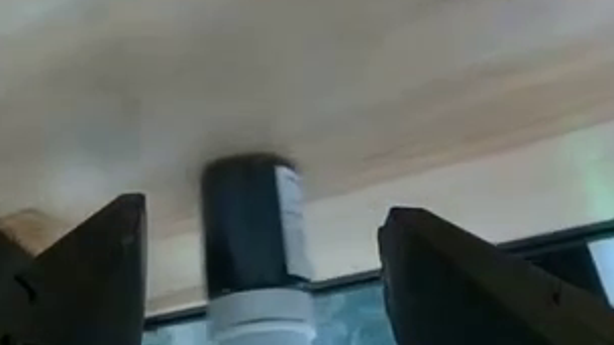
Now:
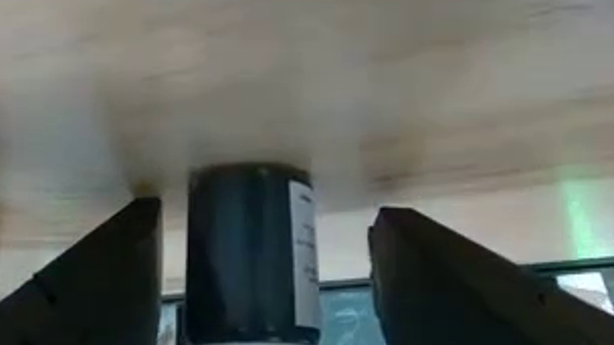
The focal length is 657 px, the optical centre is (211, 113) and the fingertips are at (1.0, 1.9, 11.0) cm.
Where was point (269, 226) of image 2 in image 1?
[262, 203]
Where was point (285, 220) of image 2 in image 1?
[274, 198]
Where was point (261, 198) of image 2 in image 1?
[254, 182]
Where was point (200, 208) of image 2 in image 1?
[213, 195]
